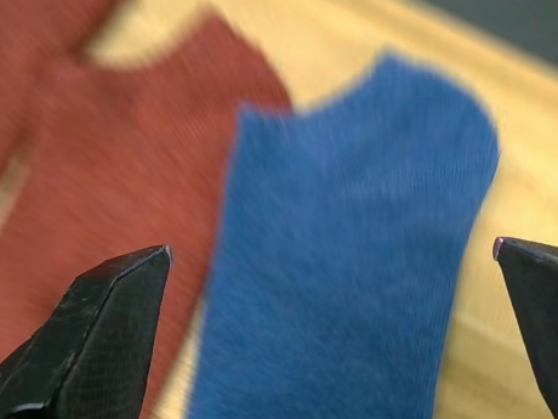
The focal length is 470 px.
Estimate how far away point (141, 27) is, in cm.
18.7
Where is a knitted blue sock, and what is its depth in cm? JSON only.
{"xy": [351, 205], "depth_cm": 16.9}
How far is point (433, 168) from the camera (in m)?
0.173
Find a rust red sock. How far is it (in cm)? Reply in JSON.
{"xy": [132, 145], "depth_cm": 17.4}
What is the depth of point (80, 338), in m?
0.065
